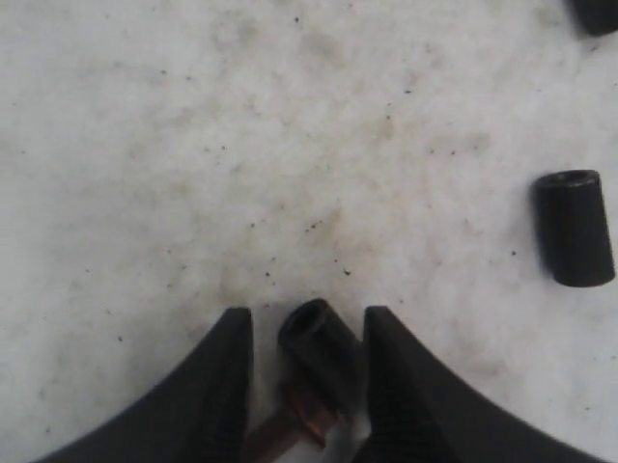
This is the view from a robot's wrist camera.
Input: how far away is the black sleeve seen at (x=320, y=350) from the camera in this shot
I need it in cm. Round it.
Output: 13
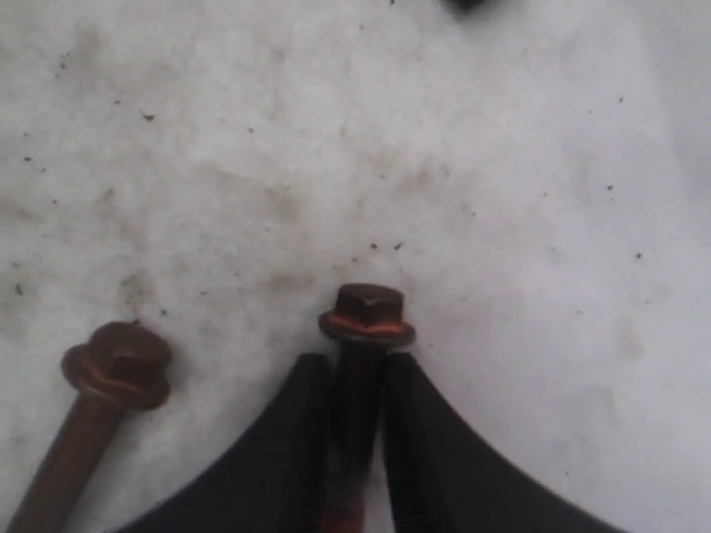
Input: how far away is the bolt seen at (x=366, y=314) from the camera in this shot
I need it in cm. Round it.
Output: 11
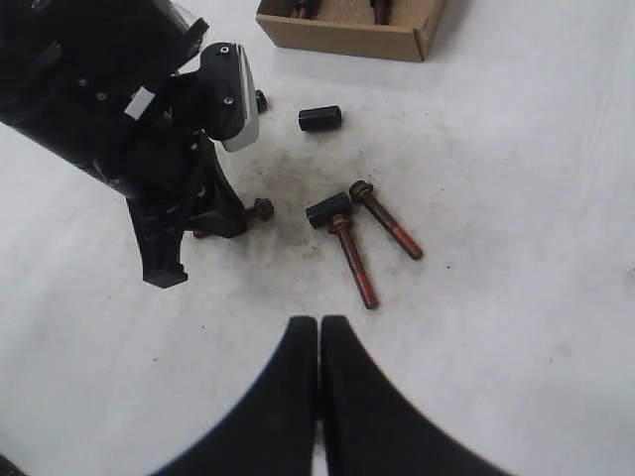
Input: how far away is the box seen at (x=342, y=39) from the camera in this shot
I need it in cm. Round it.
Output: 41
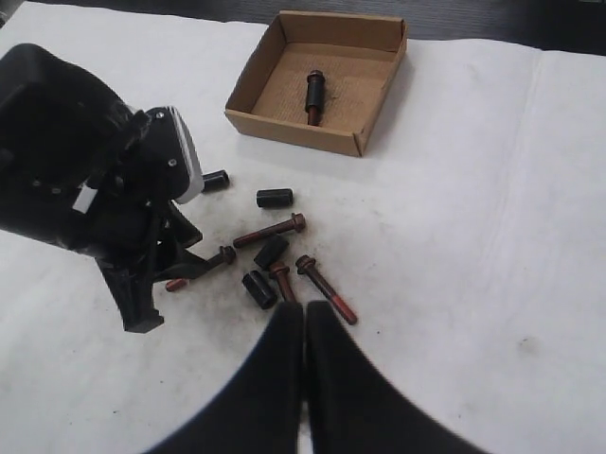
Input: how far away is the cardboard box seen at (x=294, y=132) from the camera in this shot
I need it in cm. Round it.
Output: 47
